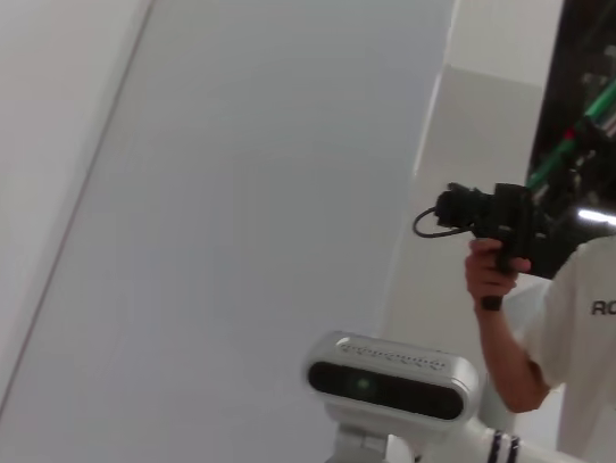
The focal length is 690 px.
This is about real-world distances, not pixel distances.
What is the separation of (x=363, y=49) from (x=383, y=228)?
23.7cm

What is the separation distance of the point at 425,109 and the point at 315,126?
0.139 m

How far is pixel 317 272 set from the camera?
0.811 m

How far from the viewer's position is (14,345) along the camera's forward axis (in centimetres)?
77.4

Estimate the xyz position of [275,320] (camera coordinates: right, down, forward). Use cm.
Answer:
(-3.7, 10.3, 79.9)

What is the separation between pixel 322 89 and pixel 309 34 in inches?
3.11

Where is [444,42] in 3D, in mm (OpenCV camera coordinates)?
(175, -242, 893)

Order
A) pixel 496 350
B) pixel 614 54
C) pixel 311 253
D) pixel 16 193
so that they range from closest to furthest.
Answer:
pixel 16 193 → pixel 311 253 → pixel 496 350 → pixel 614 54

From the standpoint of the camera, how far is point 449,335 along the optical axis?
1886 mm

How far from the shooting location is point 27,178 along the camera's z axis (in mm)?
717

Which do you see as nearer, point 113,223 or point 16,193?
point 16,193

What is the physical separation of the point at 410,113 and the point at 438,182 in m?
1.160

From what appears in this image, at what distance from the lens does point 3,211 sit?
0.692m

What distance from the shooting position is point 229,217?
32.62 inches

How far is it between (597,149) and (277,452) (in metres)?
0.933

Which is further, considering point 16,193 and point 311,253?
point 311,253

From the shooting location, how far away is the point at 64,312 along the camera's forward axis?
31.65 inches

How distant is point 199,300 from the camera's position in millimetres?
805

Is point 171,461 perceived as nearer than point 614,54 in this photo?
Yes

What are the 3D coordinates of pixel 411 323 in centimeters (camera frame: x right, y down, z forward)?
(28.5, 25.3, 190.1)

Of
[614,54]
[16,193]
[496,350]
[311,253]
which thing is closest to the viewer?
[16,193]

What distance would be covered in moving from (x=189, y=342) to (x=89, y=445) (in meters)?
0.154

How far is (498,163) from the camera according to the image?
1.998 metres
